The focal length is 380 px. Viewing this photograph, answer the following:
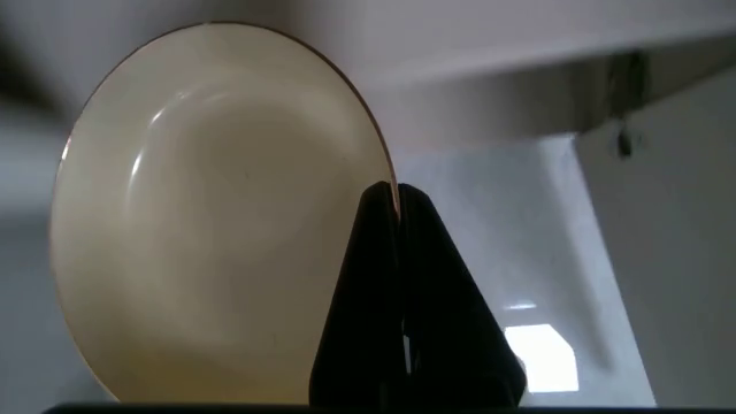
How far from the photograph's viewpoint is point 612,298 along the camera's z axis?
56.9cm

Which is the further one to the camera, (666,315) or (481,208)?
(481,208)

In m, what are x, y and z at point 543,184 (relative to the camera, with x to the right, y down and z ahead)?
(0.278, -0.034, 0.591)

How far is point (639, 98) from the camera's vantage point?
1.120ft

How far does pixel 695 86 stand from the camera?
0.916 feet

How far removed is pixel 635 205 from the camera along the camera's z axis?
0.391 m

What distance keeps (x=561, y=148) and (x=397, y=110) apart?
278 mm

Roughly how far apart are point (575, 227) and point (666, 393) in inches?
9.33

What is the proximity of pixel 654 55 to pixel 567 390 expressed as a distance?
492 mm

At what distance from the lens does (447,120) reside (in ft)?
1.650

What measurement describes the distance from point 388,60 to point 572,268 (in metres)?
0.483

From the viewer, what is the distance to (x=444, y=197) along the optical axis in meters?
0.616

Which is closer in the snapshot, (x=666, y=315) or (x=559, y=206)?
(x=666, y=315)

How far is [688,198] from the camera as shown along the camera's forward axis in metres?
0.315

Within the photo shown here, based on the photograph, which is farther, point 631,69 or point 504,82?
point 504,82

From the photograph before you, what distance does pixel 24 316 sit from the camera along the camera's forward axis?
22.45 inches

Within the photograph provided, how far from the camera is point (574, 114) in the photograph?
1.550 feet

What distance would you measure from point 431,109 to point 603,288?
379 millimetres

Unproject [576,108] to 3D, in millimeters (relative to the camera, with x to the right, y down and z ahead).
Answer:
(264, -122, 471)

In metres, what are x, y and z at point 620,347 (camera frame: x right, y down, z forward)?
(0.384, 0.215, 0.565)

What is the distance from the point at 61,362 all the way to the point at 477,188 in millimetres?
737
